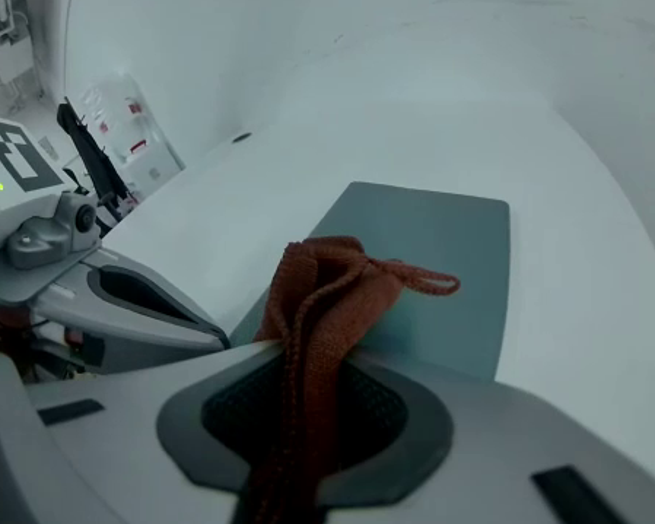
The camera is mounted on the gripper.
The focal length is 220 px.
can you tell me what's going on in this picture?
a gripper is holding up a bunched reddish-brown cloth with a small loop over a white surface with a flat grey-green rectangle on it, and part of another robot device shows on the left.
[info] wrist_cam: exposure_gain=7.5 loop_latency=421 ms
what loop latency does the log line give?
the loop latency is 421 ms.
For the point near (435, 262) and the cloth near (321, 289), whose distance to the camera is larger?
the point near (435, 262)
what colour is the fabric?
reddish brown
What's the as-the-crow-flies distance from the cloth near (321, 289) to point (514, 165)?
about 262 millimetres
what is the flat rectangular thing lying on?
it's lying on the white surface.
Point (514, 165) is how far from the camera?
about 193 millimetres
